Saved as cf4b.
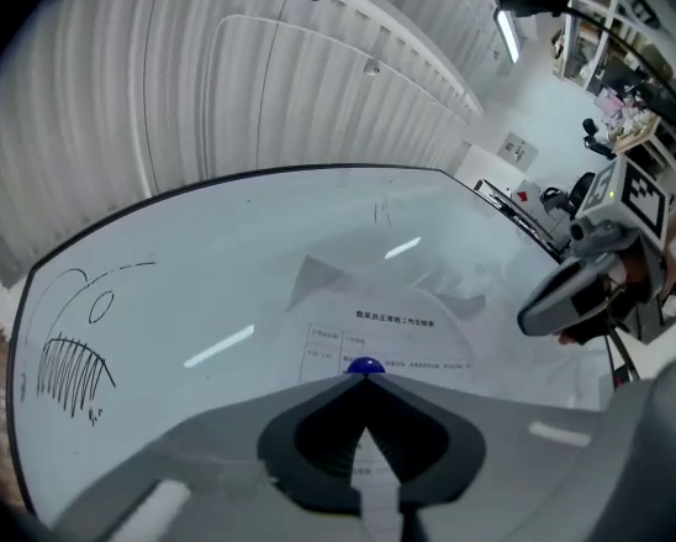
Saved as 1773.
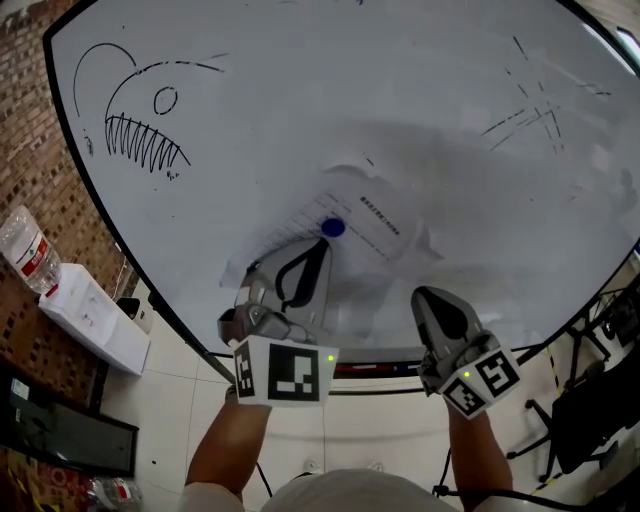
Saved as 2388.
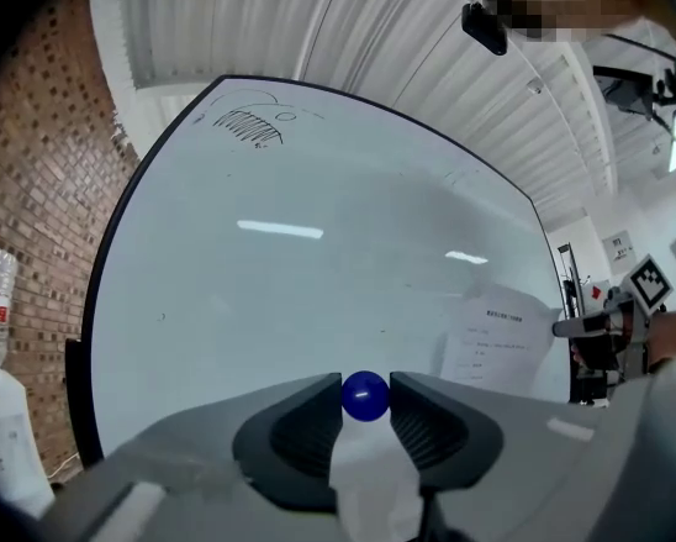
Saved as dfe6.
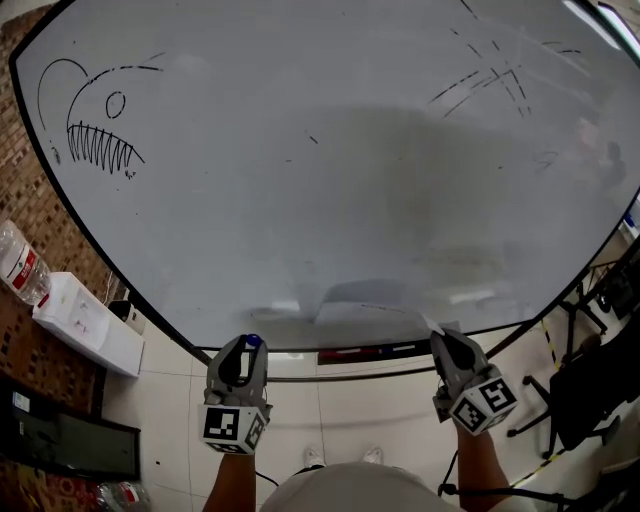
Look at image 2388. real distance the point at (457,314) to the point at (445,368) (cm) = 8.2
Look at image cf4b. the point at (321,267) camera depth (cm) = 17.5
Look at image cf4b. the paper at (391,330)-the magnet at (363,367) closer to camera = magnet
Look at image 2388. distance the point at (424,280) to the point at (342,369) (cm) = 16.0
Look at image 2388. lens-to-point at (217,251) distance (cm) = 18.2
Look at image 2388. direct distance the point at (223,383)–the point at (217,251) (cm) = 13.1
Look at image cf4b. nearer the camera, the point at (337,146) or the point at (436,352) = point at (436,352)
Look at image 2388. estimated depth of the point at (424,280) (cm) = 24.1
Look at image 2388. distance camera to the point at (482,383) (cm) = 21.3
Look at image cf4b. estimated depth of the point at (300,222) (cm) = 22.2
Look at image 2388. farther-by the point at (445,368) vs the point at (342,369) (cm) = 3.0
